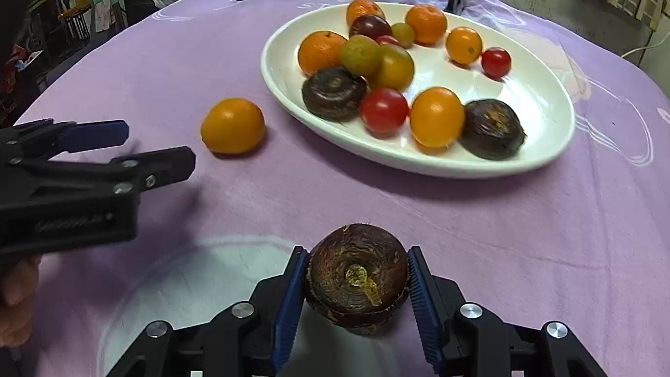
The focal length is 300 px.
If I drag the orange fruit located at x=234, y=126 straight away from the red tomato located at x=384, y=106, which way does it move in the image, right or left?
left
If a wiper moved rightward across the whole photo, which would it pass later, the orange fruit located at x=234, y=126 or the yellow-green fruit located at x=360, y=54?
the yellow-green fruit
